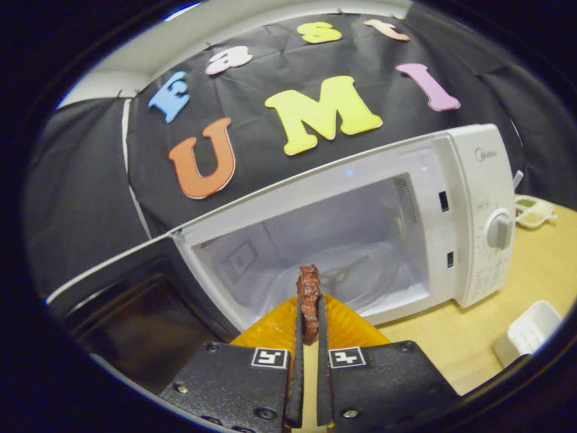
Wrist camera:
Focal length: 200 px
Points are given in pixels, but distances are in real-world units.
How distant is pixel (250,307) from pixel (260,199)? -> approx. 209 mm
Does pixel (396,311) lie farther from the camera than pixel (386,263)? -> no
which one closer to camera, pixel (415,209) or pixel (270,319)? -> pixel (270,319)
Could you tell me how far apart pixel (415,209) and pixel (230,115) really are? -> approx. 718 mm
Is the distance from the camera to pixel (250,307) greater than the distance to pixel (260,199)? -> yes
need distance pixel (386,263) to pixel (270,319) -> approx. 264 mm
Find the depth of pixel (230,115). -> approx. 618 mm
